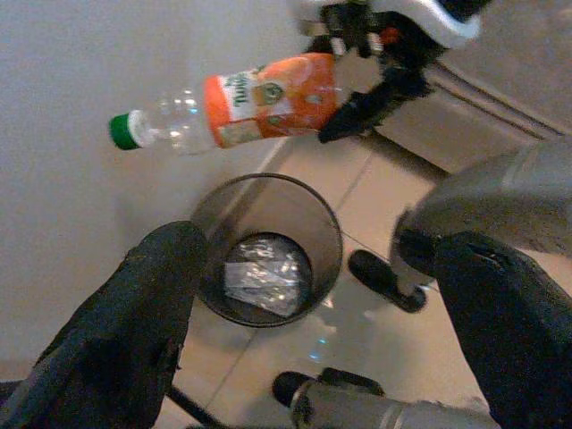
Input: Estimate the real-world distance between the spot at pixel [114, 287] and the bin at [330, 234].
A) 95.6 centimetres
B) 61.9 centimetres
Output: B)
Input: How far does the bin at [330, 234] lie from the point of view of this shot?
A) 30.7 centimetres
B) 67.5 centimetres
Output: B)
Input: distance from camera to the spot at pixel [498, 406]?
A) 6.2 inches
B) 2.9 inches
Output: B)
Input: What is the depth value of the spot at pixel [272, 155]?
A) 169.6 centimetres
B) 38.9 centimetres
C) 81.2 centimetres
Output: C)
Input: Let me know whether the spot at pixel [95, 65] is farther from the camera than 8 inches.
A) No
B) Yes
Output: B)
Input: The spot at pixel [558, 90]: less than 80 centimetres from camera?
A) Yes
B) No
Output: A)
